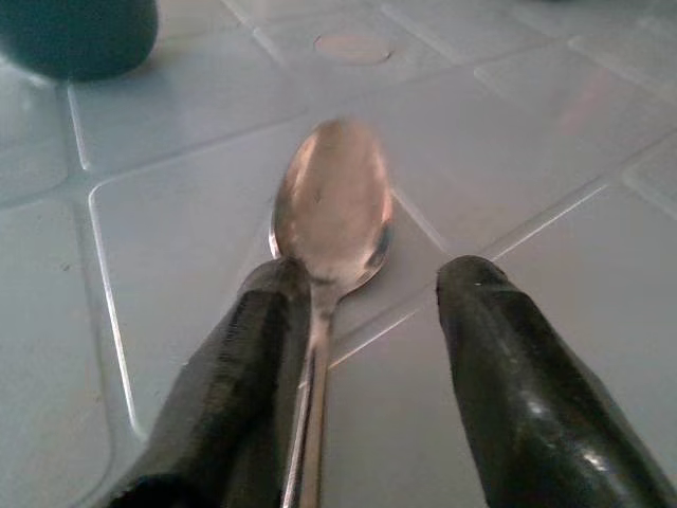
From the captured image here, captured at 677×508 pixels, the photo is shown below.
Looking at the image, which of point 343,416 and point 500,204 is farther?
point 500,204

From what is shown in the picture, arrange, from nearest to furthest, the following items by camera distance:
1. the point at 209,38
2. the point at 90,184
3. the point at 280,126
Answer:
1. the point at 90,184
2. the point at 280,126
3. the point at 209,38

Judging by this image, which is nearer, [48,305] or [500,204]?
[48,305]

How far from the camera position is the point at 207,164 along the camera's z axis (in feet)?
0.52

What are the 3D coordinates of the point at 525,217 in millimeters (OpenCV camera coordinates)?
(71, -12, 159)

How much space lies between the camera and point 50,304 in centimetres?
11.6

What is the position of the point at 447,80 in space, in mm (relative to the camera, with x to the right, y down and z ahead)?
(58, -87, 220)

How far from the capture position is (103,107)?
7.02 inches

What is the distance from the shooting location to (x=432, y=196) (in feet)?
0.52

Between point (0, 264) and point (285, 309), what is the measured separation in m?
0.10

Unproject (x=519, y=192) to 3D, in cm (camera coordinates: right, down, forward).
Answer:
(7.3, -2.3, 16.8)

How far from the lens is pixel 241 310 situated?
0.07 meters

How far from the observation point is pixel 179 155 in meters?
0.16

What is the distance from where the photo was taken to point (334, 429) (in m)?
0.10

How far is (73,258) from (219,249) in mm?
43

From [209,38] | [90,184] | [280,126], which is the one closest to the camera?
[90,184]

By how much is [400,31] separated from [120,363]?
23.9 cm

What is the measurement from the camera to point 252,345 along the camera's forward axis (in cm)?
6.4

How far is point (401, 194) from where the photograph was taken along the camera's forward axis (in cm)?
15.5

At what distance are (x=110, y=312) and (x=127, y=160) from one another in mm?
67

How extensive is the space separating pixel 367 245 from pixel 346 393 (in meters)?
0.05

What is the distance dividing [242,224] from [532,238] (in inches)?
4.02

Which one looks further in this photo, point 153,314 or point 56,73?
point 56,73
